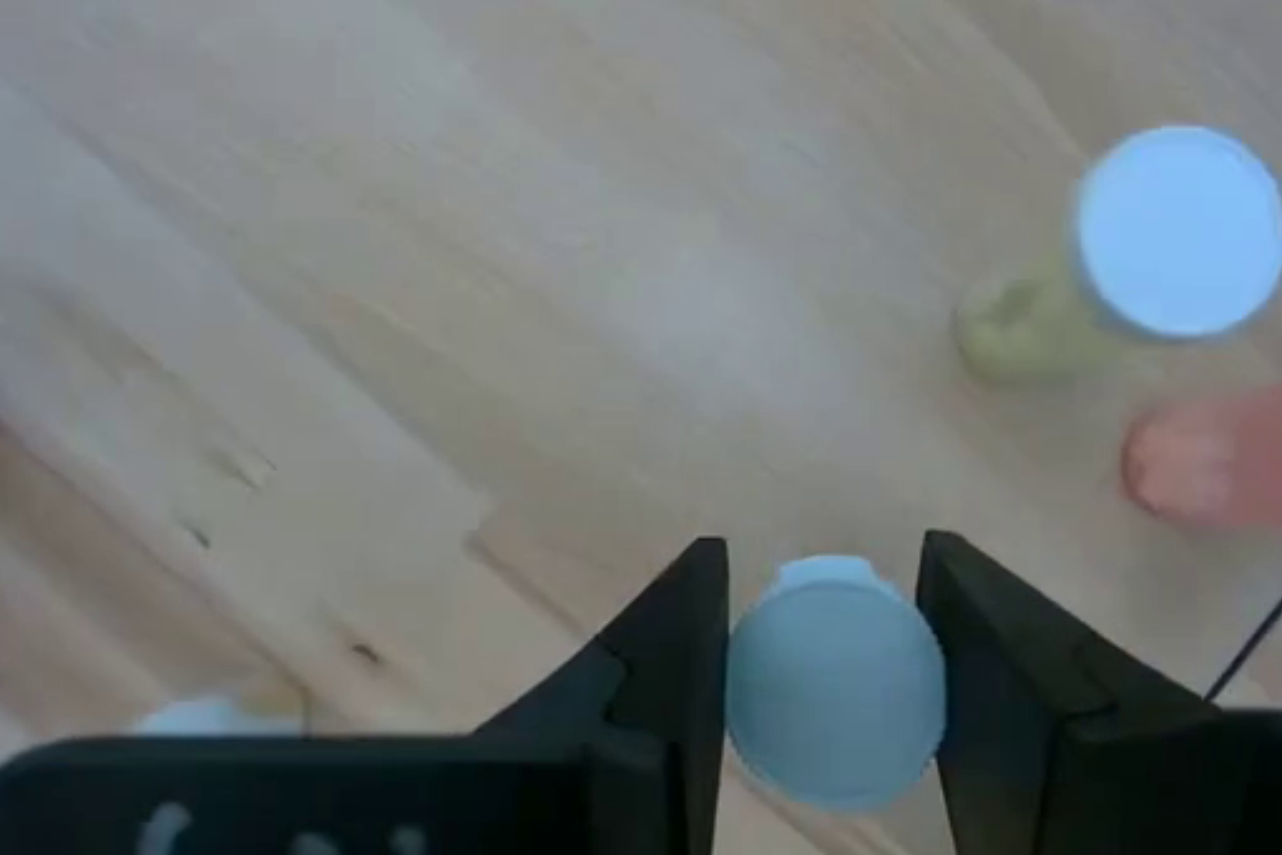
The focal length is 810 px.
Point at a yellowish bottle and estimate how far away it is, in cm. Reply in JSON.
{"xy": [1162, 267], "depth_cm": 9.8}
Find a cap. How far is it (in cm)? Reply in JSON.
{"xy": [1180, 220], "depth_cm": 9.7}
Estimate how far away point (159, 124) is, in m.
0.308
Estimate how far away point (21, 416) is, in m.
0.300
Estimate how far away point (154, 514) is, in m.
0.299
